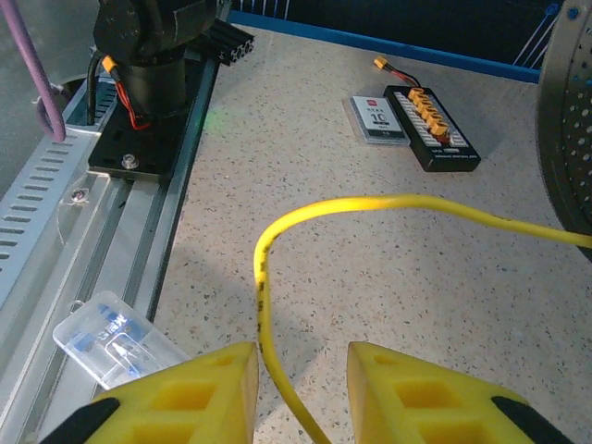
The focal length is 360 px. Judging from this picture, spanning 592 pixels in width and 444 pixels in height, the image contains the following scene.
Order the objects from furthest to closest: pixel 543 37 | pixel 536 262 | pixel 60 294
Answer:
pixel 543 37 → pixel 536 262 → pixel 60 294

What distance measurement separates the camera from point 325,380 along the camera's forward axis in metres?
0.24

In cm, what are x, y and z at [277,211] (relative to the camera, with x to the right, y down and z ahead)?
(-1.8, -1.3, 32.6)

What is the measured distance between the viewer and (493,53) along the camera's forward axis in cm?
64.5

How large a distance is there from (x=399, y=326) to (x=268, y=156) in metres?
0.20

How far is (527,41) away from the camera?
62.9 cm

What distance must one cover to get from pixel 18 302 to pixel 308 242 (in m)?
0.21

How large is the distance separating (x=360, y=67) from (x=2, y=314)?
19.58 inches

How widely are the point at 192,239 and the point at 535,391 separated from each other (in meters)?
0.28

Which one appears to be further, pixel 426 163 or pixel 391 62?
pixel 391 62

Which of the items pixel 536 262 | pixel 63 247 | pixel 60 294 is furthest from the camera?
pixel 536 262

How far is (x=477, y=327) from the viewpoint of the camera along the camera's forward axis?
0.955ft

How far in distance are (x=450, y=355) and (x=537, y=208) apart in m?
0.23

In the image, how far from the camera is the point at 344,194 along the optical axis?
35.5cm

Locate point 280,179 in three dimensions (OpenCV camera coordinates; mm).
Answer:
(-16, -44, 351)

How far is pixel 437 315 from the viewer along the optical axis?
29.1cm

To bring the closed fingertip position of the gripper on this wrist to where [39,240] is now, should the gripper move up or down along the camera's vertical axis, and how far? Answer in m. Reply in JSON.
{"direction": "up", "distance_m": 0.024}

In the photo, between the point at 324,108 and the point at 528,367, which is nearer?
the point at 528,367

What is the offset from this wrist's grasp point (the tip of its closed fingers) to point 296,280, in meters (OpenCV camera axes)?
(-0.002, 0.009, 0.192)

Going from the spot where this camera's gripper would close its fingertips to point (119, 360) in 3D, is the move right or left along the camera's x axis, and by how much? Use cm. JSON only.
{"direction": "left", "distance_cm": 10.7}

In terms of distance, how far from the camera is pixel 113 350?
21.6cm

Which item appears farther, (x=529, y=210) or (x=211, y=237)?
(x=529, y=210)

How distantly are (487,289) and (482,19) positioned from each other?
1.673 ft

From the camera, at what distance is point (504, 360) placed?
0.28 m

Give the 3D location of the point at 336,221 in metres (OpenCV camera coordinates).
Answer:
(0.036, -0.004, 0.332)

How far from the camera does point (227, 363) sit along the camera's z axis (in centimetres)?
7.8

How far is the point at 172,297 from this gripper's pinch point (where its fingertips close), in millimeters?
188
